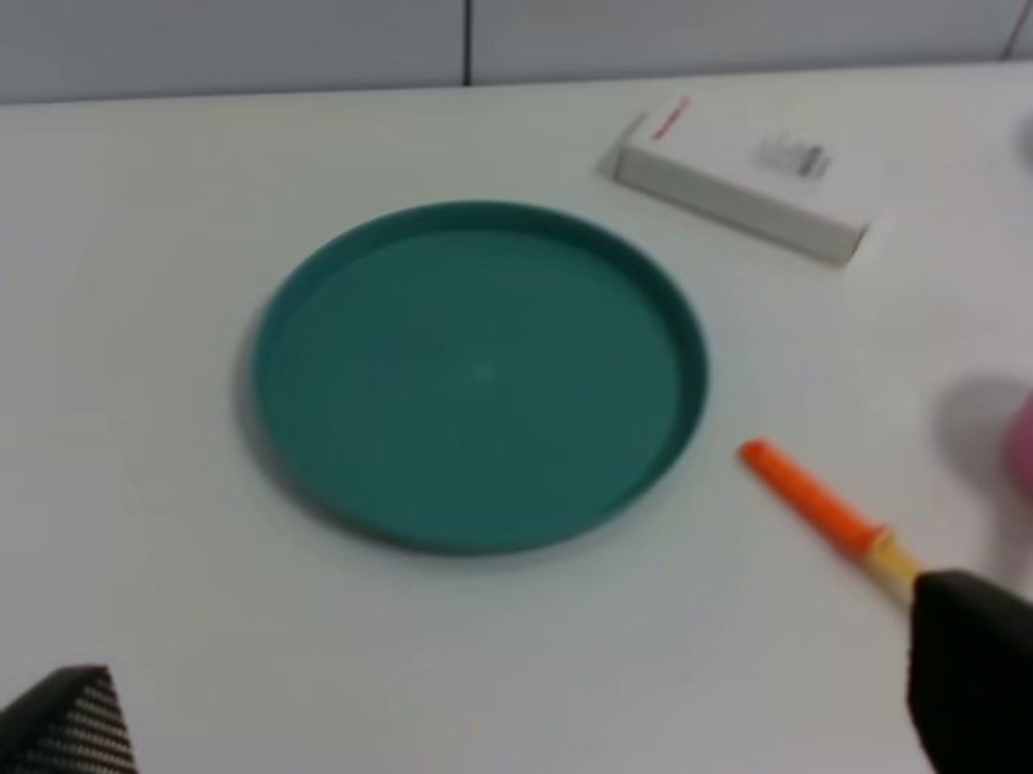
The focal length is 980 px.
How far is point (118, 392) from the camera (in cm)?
48.3
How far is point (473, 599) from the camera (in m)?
0.423
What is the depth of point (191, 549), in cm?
43.0
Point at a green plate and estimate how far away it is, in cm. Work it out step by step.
Position in the image: (480, 371)
Endpoints: (252, 378), (706, 378)
Span in pixels = 706 − 252 = 454 px
Real span ≈ 22.6 cm
Depth = focal length × real span / span in pixels = 980 × 22.6 / 454 = 48.8 cm
